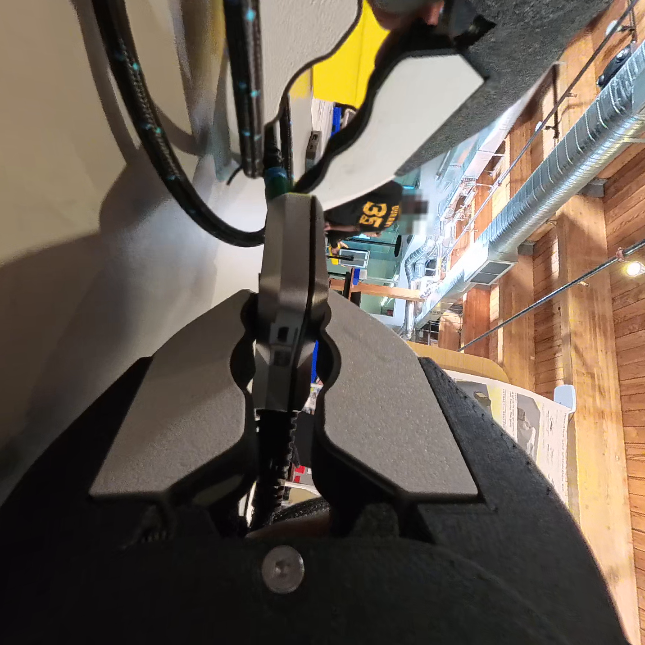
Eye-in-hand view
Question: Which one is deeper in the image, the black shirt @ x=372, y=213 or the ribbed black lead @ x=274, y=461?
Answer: the black shirt

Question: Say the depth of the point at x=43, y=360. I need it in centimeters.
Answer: 7.6cm

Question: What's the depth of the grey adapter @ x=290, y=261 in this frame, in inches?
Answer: 3.9in

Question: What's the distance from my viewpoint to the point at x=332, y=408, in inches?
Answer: 3.2in

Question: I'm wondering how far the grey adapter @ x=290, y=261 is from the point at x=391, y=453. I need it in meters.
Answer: 0.054m

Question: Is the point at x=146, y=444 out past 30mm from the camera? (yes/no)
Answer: yes

